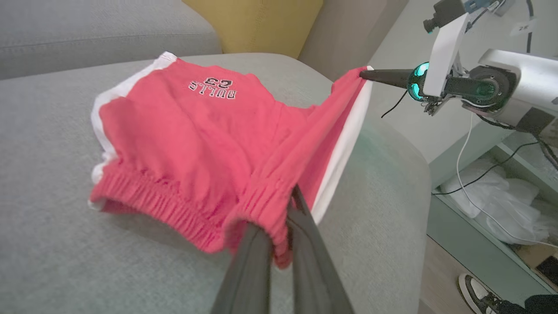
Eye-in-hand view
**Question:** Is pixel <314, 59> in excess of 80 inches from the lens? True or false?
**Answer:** false

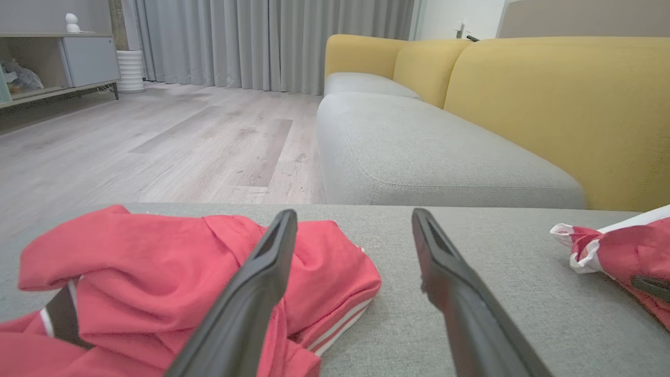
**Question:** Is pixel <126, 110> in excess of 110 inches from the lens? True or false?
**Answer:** false

